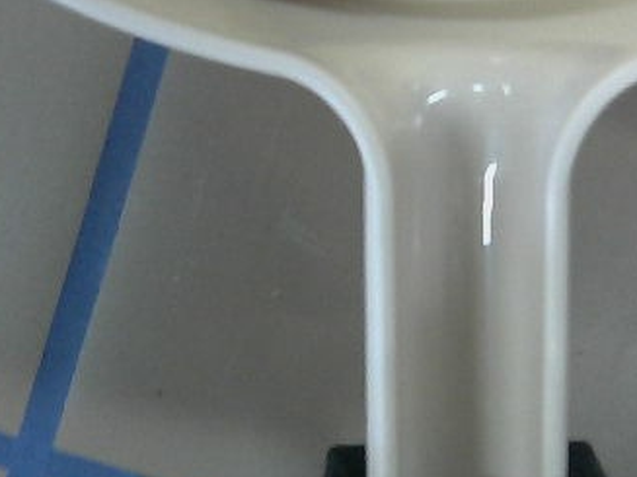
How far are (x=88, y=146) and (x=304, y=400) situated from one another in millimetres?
85

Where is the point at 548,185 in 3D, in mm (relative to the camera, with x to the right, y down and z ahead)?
(37, -8, 144)

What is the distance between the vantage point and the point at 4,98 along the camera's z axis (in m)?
0.24

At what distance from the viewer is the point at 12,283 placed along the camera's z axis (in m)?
0.24

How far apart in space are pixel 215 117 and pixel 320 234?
0.130 feet

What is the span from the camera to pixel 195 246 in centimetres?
23.8

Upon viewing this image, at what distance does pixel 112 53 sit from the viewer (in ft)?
0.78

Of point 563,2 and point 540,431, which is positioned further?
point 563,2

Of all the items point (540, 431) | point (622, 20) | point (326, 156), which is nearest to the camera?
point (540, 431)

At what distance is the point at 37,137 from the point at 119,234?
32mm

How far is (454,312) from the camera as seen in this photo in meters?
0.15

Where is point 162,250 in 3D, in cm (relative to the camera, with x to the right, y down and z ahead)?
(-4.0, 0.3, 23.9)

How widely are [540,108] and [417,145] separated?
0.069ft

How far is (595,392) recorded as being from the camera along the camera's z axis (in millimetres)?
230

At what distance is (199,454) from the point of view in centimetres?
24.1

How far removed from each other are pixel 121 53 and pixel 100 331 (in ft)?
0.23

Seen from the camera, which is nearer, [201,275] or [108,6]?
[108,6]

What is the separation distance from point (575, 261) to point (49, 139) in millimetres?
138

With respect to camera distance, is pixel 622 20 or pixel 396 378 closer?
pixel 396 378

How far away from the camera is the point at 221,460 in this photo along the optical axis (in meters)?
0.24

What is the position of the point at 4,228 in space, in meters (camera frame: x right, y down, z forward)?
(-0.080, -0.002, 0.243)

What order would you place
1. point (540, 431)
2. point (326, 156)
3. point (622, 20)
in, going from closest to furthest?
point (540, 431) → point (622, 20) → point (326, 156)

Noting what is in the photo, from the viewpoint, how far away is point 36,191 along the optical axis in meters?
0.24
